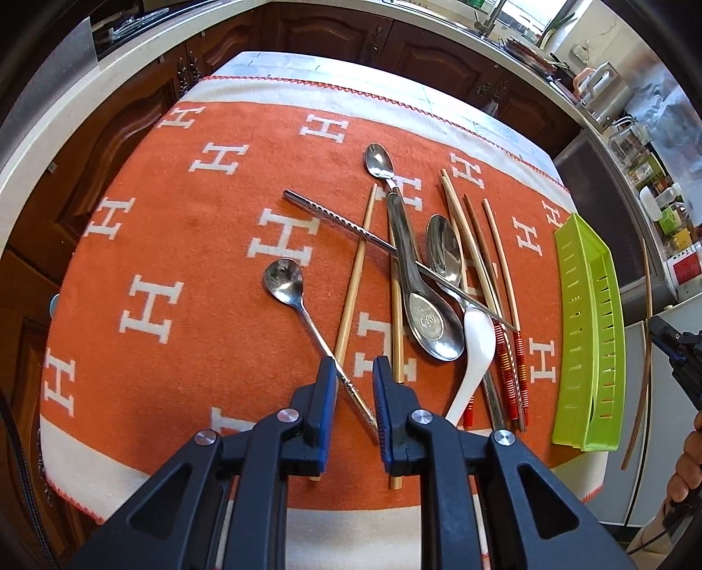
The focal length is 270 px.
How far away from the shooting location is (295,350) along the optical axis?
0.555ft

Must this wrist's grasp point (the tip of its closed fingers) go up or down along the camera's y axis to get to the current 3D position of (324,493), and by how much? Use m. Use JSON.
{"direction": "down", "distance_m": 0.091}

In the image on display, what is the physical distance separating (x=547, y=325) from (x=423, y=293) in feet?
0.55

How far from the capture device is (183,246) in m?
0.17

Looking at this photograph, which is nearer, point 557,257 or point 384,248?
point 384,248

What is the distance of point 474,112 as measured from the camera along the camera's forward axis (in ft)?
1.21

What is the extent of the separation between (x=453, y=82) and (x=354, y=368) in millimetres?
877

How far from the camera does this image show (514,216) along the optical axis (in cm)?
27.5

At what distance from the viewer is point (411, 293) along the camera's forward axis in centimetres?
19.4

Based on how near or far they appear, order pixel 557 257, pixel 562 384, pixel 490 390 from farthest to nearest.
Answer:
1. pixel 557 257
2. pixel 562 384
3. pixel 490 390

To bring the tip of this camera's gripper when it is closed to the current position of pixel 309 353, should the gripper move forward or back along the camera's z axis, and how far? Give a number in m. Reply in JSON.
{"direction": "forward", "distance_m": 0.040}

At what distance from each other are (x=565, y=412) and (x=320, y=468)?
263 millimetres

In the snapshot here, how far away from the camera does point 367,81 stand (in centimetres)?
31.7

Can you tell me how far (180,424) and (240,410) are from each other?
44 millimetres

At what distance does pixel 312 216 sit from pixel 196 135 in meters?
0.17

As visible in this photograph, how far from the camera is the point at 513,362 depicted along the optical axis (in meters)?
0.19

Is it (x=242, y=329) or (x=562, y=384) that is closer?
(x=242, y=329)

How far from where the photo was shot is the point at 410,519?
0.14 m

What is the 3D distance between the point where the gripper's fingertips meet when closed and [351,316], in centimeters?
5.6

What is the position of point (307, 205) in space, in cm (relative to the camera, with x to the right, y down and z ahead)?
(-3.3, -7.2, 20.2)

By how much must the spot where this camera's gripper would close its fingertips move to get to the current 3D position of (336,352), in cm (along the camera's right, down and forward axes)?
(-0.8, 0.1, 4.1)

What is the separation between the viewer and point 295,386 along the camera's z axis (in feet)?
0.53

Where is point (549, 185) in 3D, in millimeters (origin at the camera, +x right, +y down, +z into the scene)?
(348, -195, 345)

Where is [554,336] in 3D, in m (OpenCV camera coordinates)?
(0.225, 0.042, 0.231)

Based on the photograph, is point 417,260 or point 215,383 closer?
point 215,383

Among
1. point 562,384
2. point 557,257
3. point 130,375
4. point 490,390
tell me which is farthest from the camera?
point 557,257

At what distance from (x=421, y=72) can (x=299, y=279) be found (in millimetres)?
810
